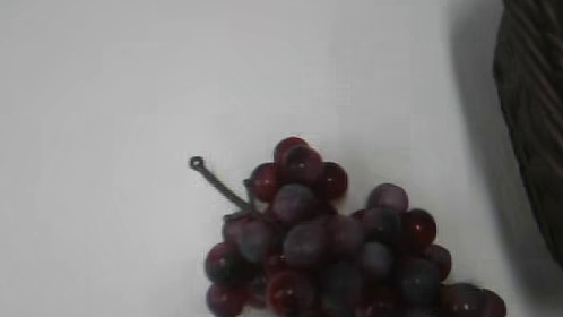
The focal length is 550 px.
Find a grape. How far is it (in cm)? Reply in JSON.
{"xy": [225, 300], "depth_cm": 22.2}
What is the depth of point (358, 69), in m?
0.234
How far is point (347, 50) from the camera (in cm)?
23.4
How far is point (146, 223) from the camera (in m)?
0.232
